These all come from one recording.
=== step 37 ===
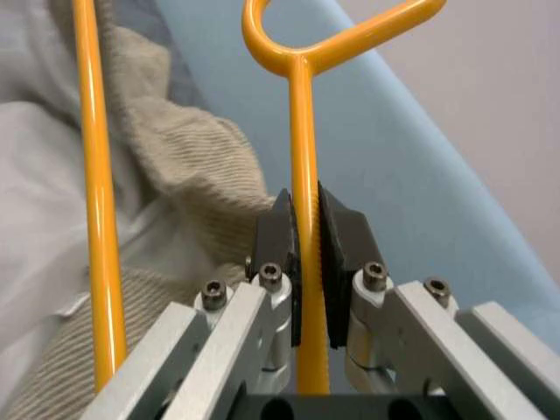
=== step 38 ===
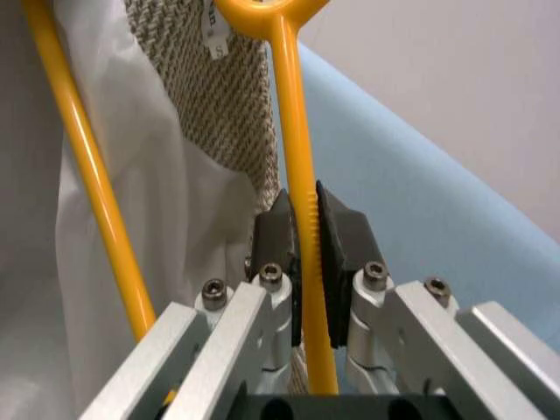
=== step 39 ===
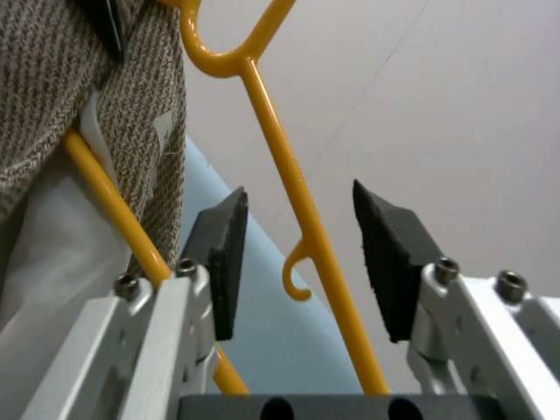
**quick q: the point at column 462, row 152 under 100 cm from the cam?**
yes

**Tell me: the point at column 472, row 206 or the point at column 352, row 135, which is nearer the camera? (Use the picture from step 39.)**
point at column 472, row 206

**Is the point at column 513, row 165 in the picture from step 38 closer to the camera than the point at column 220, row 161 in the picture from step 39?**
yes

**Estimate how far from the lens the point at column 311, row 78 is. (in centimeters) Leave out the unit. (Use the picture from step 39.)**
83.4

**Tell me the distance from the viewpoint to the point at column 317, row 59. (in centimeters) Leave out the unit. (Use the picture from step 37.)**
14.0

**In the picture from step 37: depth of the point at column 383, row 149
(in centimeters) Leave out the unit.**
61.6

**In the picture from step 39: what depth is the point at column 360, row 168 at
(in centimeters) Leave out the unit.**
74.3

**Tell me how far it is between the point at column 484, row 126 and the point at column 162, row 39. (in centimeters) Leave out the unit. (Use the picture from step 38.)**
62.2

